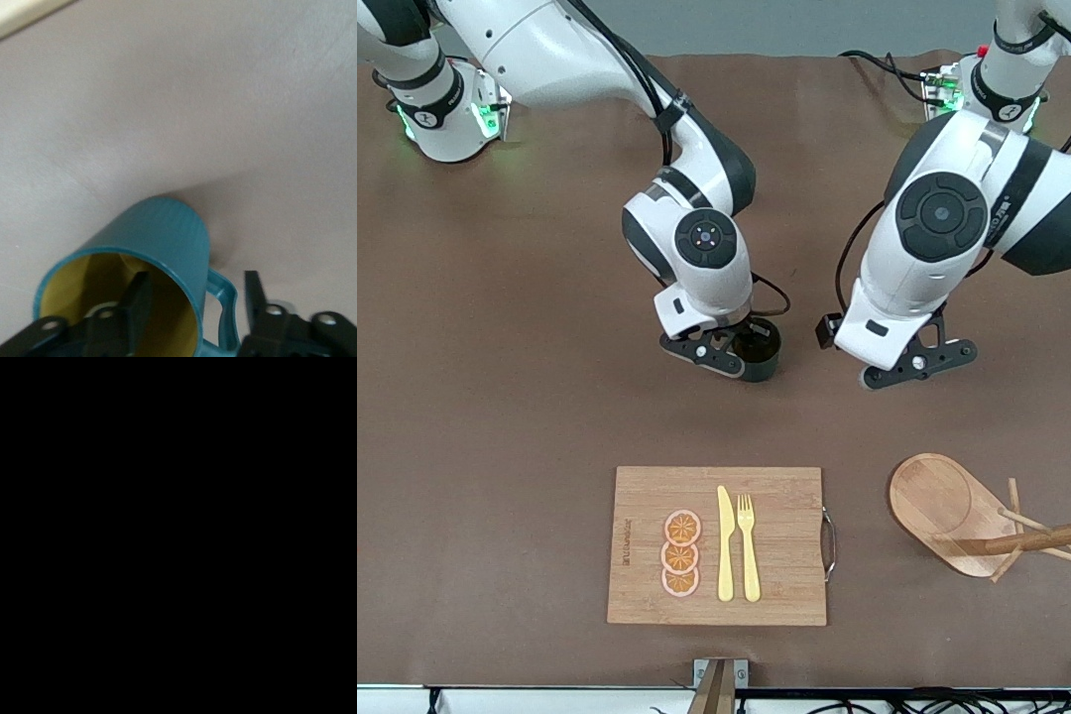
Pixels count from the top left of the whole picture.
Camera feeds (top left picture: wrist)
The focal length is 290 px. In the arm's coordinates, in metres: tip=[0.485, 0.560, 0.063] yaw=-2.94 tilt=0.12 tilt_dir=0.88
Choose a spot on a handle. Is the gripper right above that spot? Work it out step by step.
Handle: pixel (225, 308)
Going straight down, the gripper lands at: (207, 245)
Error right in the image ≈ 0.015 m
Error up in the image ≈ -0.031 m
Image right, in the arm's axes = (cos(yaw), sin(yaw)) = (cos(-2.94), sin(-2.94)) = (-0.980, -0.200)
Image up, in the arm's axes = (-sin(yaw), cos(yaw)) = (0.200, -0.980)
Move = error right × image right + error up × image up = 0.015 × (-0.980, -0.200) + (-0.031) × (0.200, -0.980) = (-0.021, 0.027) m
New position = tip + move = (0.485, 0.560) + (-0.021, 0.027) = (0.464, 0.587) m
Length of the move = √((-0.021)² + 0.027²) = 0.034 m
Lined up (within 0.02 m)? 0.034 ≥ 0.02, so no
